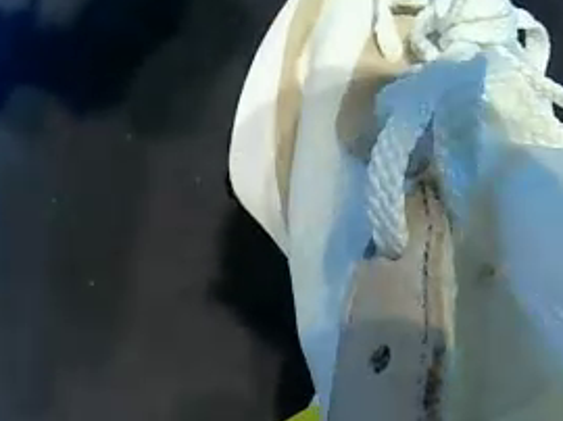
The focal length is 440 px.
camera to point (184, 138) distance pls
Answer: 10.9 inches
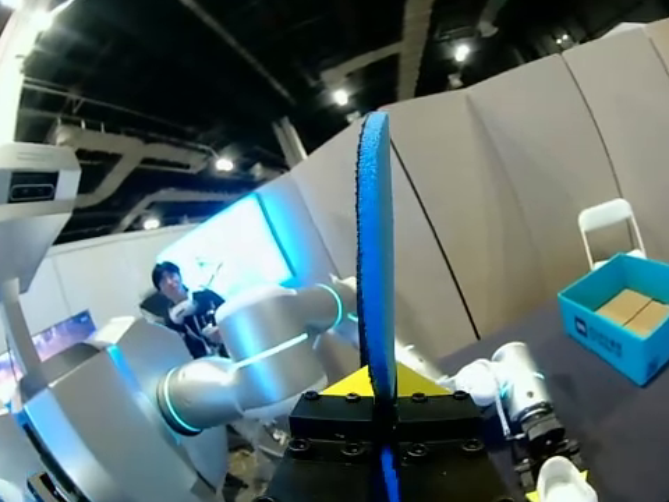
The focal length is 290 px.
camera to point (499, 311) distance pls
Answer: 67.1 inches
